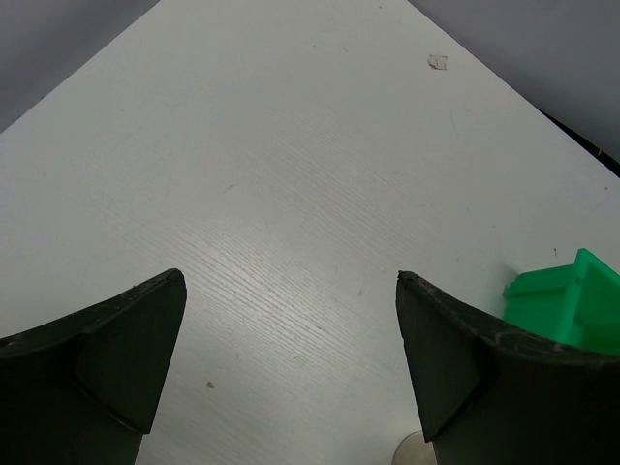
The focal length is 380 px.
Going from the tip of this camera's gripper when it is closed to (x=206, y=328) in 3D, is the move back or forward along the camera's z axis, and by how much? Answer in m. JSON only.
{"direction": "forward", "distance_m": 0.157}

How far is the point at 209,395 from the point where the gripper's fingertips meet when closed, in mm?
193

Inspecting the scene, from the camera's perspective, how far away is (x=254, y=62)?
38.6cm

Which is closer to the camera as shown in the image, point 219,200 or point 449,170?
point 219,200

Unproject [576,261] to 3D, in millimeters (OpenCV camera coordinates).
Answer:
(249, 22, 342)

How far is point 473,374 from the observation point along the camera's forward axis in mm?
82

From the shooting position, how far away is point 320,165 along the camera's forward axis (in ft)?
1.239

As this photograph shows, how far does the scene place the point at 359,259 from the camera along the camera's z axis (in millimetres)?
364

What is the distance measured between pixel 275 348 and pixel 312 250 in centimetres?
9.3

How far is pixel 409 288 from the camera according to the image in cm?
13.0

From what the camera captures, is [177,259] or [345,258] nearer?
[177,259]

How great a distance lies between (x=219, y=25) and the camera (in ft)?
1.265

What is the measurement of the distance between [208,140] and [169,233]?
0.311 feet

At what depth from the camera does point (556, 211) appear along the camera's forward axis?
0.458 m

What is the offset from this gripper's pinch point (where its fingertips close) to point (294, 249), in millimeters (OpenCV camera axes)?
(-3, -5, 197)

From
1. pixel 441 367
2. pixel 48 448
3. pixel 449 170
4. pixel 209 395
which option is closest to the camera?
pixel 48 448

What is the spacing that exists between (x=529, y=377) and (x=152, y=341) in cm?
10.1

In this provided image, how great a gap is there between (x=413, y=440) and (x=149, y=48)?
1.408 ft

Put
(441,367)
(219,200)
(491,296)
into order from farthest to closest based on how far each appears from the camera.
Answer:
(491,296)
(219,200)
(441,367)

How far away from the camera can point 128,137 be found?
328mm

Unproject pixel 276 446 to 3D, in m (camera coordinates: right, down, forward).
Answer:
(-0.021, 0.166, 0.299)

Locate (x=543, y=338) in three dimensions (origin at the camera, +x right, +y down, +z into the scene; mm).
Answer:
(52, 22, 82)

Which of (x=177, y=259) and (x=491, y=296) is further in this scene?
(x=491, y=296)

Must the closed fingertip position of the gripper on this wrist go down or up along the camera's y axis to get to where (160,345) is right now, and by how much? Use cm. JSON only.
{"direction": "down", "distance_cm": 1.9}

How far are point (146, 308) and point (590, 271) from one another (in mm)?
392

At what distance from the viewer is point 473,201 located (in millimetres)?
424

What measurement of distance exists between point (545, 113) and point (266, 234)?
1.498ft
